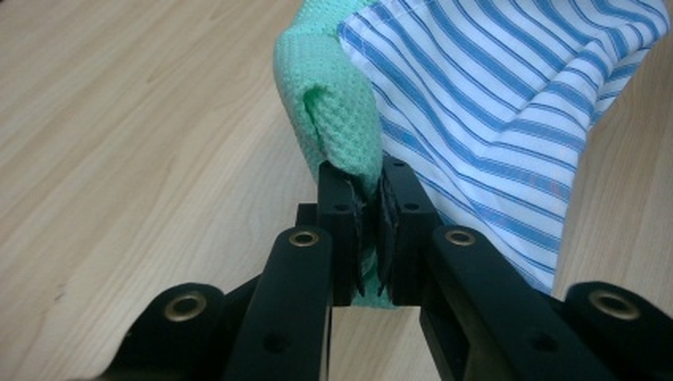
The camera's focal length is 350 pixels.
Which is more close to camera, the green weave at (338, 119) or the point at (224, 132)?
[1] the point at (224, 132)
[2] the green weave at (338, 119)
2
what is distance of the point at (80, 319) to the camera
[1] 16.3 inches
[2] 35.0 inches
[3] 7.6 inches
3
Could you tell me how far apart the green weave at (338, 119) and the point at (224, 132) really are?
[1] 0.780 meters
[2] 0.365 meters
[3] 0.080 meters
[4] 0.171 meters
4
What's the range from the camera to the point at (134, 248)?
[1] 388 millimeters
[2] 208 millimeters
2
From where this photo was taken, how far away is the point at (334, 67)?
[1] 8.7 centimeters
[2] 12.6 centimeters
1
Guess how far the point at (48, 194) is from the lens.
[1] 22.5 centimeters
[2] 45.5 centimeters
1
